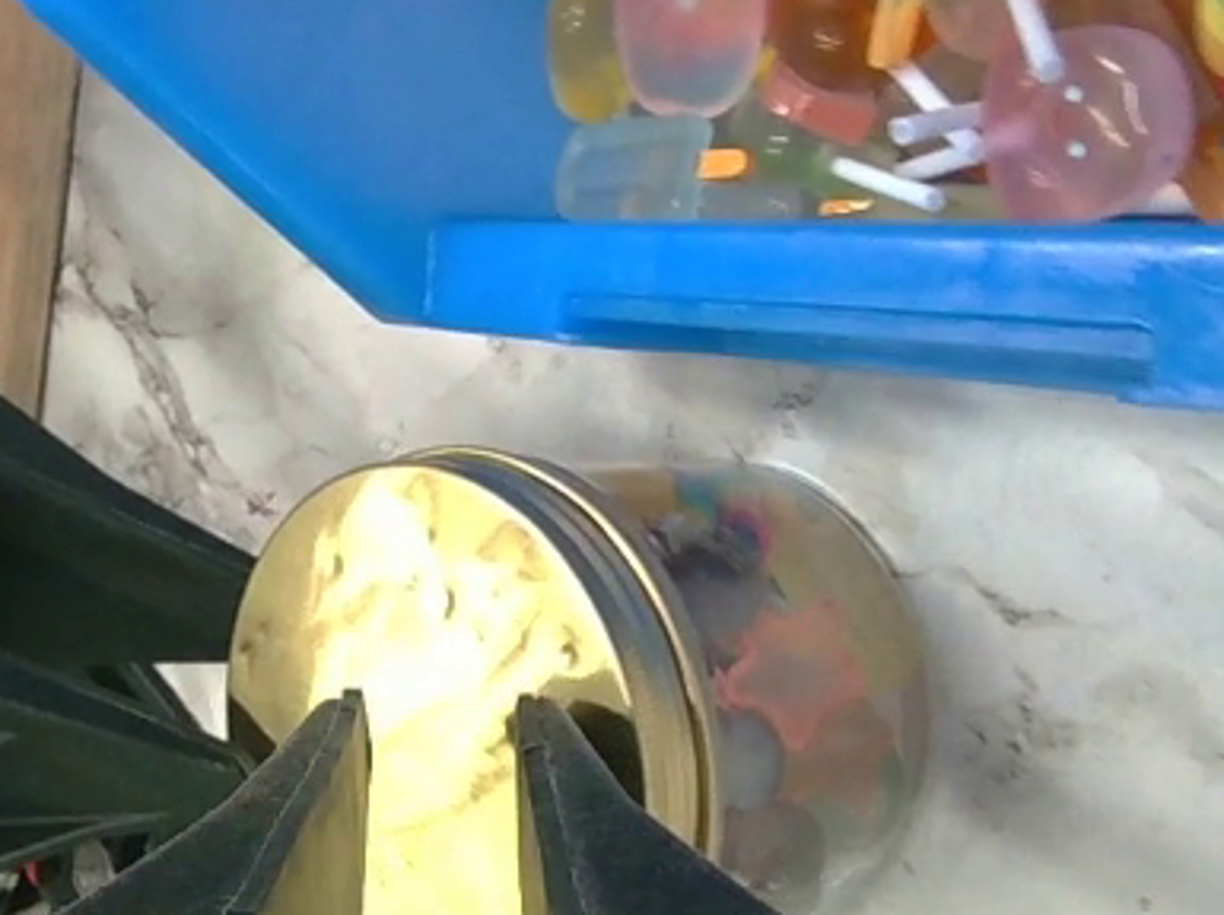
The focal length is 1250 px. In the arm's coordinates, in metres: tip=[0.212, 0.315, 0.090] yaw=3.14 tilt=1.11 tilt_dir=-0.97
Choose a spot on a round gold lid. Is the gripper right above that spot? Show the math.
Round gold lid: pixel (427, 589)
Going straight down, the gripper lands at: (489, 720)
Gap right in the image ≈ -0.009 m
Gap up in the image ≈ 0.016 m
Image right, in the arm's axes = (cos(yaw), sin(yaw)) = (cos(3.14), sin(3.14)) = (-1.000, 0.002)
Image up, in the arm's axes = (-sin(yaw), cos(yaw)) = (-0.002, -1.000)
Move = gap right · image right + gap up · image up = -0.009 · (-1.000, 0.002) + 0.016 · (-0.002, -1.000) = (0.009, -0.016) m
Target = tip + move = (0.212, 0.315) + (0.009, -0.016) = (0.221, 0.299) m
Distance to move = √(0.009² + (-0.016)²) = 0.018 m
Lined up (within 0.02 m)? 0.018 < 0.02, so yes
